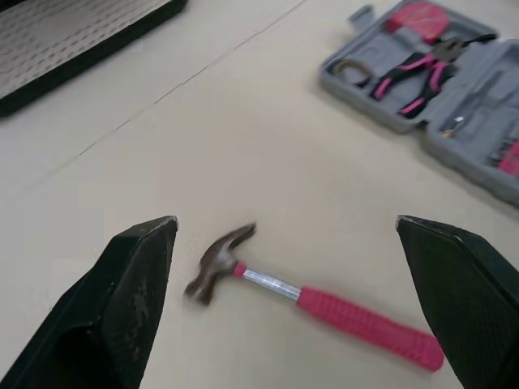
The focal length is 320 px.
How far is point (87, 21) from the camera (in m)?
0.388
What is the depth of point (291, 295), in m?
0.229
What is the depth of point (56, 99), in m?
0.343
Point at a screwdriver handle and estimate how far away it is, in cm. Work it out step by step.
Location: (384, 338)
Endpoints: (365, 340), (377, 314)
Span in the image = sqrt((377 - 365)^2 + (340 - 314)^2) = 29 px
Actual span: about 1.9 cm
Depth = focal length * actual span / span in the image = 320 * 1.9 / 29 = 21.0 cm
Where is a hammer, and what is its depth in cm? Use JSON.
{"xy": [365, 320], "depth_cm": 21.5}
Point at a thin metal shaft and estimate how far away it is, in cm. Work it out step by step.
Location: (276, 285)
Endpoints: (245, 272), (298, 295)
Span in the image = sqrt((298 - 245)^2 + (295 - 272)^2) = 58 px
Actual span: about 4.2 cm
Depth = focal length * actual span / span in the image = 320 * 4.2 / 58 = 23.2 cm
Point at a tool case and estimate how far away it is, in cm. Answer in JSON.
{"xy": [469, 123], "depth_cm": 30.2}
